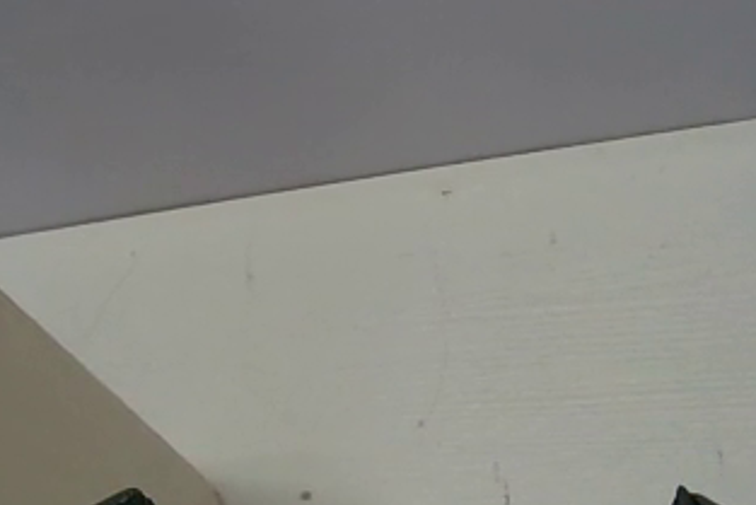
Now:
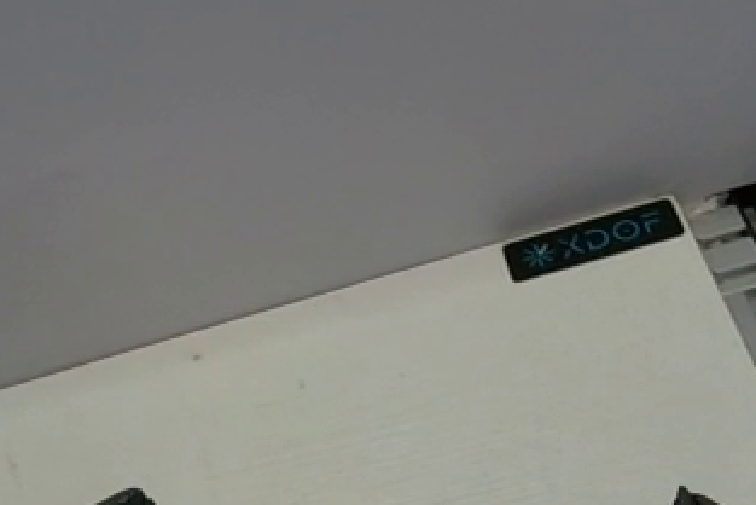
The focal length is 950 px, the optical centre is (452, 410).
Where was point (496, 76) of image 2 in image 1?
out of view
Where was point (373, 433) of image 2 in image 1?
[623, 303]
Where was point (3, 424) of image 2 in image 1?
[245, 233]
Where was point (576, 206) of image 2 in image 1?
out of view
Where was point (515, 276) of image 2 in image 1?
out of view
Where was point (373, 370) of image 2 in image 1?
[632, 235]
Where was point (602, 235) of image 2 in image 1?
out of view
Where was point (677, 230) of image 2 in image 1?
out of view
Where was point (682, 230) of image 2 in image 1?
out of view
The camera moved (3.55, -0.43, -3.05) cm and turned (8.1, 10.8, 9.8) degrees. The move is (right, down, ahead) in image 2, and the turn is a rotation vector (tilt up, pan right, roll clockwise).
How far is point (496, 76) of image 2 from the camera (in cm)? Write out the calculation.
In image 1: out of view, so can't triangulate
Depth by eye: about 50.5 cm
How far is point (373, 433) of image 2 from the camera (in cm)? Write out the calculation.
In image 1: (623, 303)
Lens distortion: small
Corrected for the turn = (623, 303) rotated by (-8.1, -10.8, -9.8) degrees = (433, 426)
Disparity in x = 433 - 373 = 60 px
Pixels from centre = 433 - 452 = -19 px
Depth = (focal length * move right - pixels from centre * move ahead) / disparity = (950 * 3.55 - (-19) * (-3.05)) / 60 = (3372.5 - 57.95) / 60 = 3314.55 / 60 = 55.2 cm
